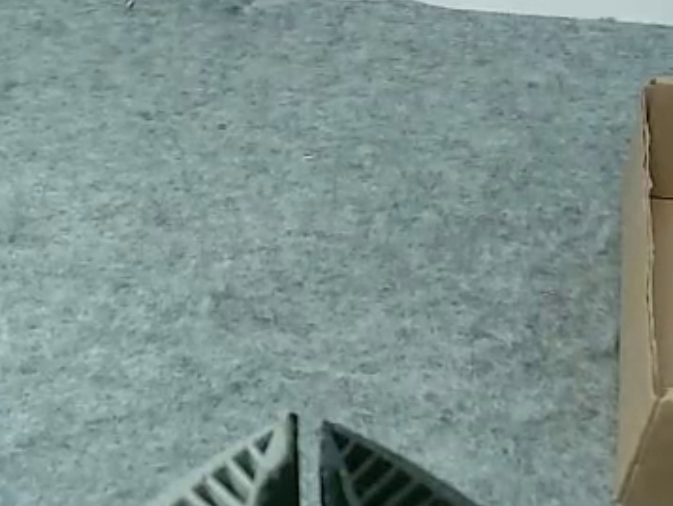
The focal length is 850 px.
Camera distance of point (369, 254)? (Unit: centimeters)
31.1 cm.
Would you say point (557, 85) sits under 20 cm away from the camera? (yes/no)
no
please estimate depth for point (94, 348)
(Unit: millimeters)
Estimated at 283 mm.
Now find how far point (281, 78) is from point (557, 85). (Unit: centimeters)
It's about 12.6 cm.
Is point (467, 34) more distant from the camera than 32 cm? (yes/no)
yes
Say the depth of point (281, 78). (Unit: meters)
0.400 m, roughly.
